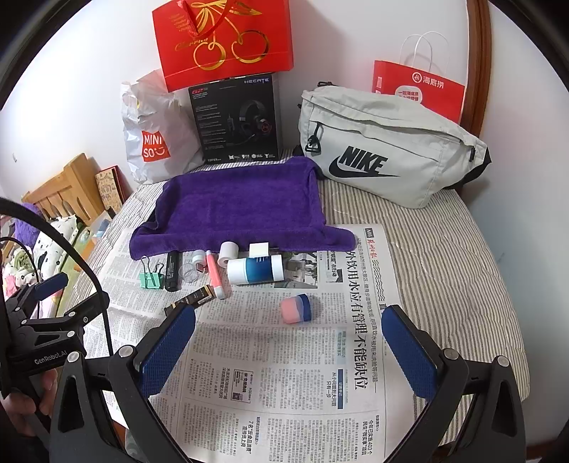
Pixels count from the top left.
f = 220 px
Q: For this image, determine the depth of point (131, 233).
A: 39.0 cm.
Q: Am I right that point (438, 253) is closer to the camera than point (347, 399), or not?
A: No.
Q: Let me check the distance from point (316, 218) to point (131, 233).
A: 39.5 cm.
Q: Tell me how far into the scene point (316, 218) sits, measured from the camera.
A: 34.3 cm.
